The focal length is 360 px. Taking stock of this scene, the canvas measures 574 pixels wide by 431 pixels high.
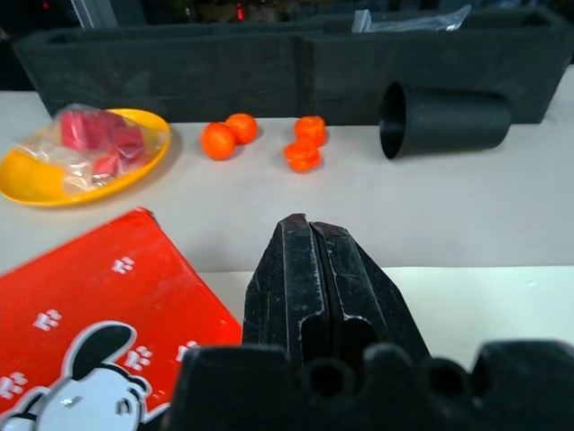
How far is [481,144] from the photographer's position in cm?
38.4

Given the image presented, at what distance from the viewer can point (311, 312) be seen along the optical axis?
61mm

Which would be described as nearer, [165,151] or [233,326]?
[233,326]

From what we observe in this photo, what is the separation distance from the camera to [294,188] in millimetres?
359

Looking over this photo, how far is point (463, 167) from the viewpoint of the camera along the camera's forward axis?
37.2 cm

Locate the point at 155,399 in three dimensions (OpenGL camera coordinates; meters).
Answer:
(-0.057, -0.080, -0.152)

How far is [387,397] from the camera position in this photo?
2.16 inches

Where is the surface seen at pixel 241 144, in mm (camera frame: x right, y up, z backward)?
(-54, 85, -426)

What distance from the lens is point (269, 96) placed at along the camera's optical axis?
446 mm

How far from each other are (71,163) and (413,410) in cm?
41.5

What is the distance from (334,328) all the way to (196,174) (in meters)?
0.35

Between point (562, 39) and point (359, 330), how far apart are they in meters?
0.45

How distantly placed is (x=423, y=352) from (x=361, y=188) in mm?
300

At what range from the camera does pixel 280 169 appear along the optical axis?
38.5 cm

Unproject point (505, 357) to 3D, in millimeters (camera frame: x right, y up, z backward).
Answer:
(36, -23, -58)

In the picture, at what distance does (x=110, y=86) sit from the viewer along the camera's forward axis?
44.9 centimetres

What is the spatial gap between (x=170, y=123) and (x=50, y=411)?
0.39 m

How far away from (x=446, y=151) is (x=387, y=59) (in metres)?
0.12

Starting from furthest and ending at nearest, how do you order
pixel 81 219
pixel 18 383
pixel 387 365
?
pixel 81 219, pixel 18 383, pixel 387 365

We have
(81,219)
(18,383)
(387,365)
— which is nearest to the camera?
(387,365)

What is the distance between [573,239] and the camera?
29.1 centimetres

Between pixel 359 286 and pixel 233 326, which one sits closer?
pixel 359 286

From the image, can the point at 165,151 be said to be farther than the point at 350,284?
Yes
